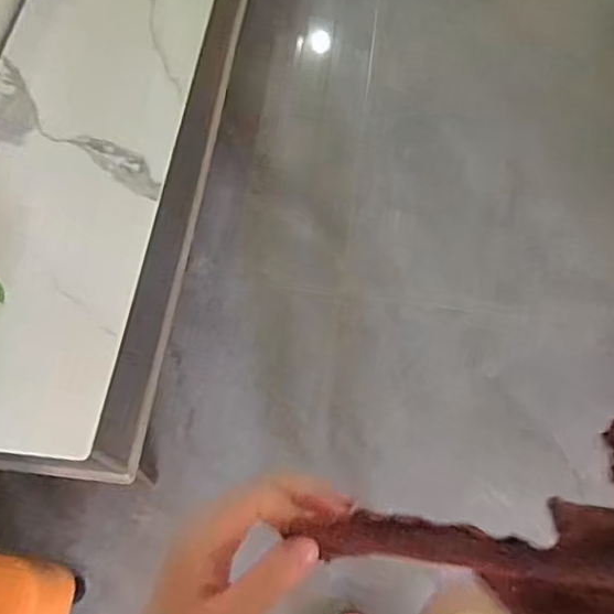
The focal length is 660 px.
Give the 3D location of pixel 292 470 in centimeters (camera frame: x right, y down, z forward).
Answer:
(-2.8, 32.3, 137.4)

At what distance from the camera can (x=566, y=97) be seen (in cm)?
161.2

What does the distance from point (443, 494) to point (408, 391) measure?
0.217 meters

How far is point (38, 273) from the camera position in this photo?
1.066 meters

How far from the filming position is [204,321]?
1519 millimetres

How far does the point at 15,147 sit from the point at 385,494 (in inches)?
38.74

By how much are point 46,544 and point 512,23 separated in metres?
1.908

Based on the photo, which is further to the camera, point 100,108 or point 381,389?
point 381,389

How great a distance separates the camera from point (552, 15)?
1988 millimetres

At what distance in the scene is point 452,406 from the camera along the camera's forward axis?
1.463 m

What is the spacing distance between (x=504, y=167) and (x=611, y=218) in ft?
0.930

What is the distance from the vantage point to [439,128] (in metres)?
1.670

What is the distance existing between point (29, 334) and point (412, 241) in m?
0.904

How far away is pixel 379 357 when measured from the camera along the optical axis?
1489 millimetres

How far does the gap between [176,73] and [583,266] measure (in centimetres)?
102.4

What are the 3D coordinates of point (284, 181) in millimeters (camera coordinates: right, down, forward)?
(-53, -303, 1569)

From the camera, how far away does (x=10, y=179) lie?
116.2cm

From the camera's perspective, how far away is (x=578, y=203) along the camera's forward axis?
160.5 cm

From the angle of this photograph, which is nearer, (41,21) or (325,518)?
(325,518)

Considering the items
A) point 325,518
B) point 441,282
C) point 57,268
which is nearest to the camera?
point 325,518

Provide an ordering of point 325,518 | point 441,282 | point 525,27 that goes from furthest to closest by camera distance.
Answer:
point 525,27 > point 441,282 > point 325,518

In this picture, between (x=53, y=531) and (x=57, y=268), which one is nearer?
(x=57, y=268)

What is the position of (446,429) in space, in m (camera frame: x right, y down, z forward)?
(0.301, 0.258, 1.448)
